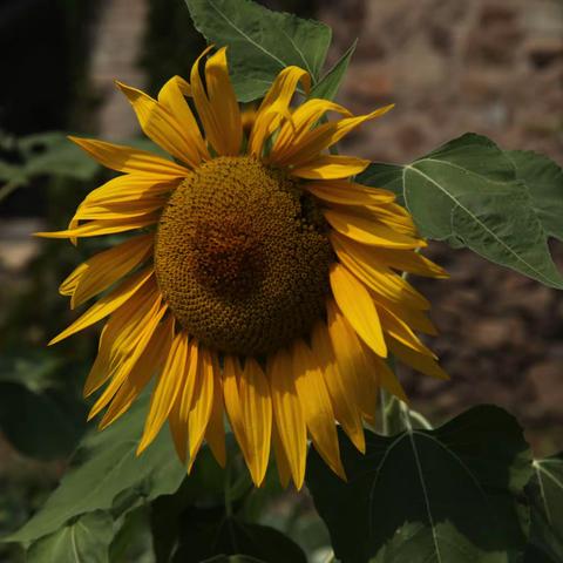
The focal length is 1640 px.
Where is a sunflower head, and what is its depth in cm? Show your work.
Position in the image: (248, 273)
Opposite edges: (198, 59), (300, 485)
Size in the image = sqrt((300 - 198)^2 + (485 - 59)^2) = 438 px
Real size: about 22.8 cm
Depth = focal length * real size / size in the image = 1640 * 22.8 / 438 = 85.4 cm
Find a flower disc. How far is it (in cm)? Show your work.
Position in the image: (242, 257)
Opposite edges: (216, 158), (268, 351)
Size in the image = sqrt((268 - 216)^2 + (351 - 158)^2) = 200 px
Real size: about 10.4 cm
Depth = focal length * real size / size in the image = 1640 * 10.4 / 200 = 85.3 cm
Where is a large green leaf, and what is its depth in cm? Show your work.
Position in the image: (108, 475)
Opposite edges: (5, 538), (169, 438)
Size in the image = sqrt((169 - 5)^2 + (538 - 438)^2) = 192 px
Real size: about 11.1 cm
Depth = focal length * real size / size in the image = 1640 * 11.1 / 192 = 94.8 cm
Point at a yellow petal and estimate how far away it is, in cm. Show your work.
Position in the image: (289, 414)
Opposite edges: (278, 351), (300, 487)
Size in the image = sqrt((300 - 278)^2 + (487 - 351)^2) = 138 px
Real size: about 7.1 cm
Depth = focal length * real size / size in the image = 1640 * 7.1 / 138 = 84.4 cm
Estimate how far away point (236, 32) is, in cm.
90.5
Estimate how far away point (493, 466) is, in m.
0.857
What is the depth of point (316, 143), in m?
0.827
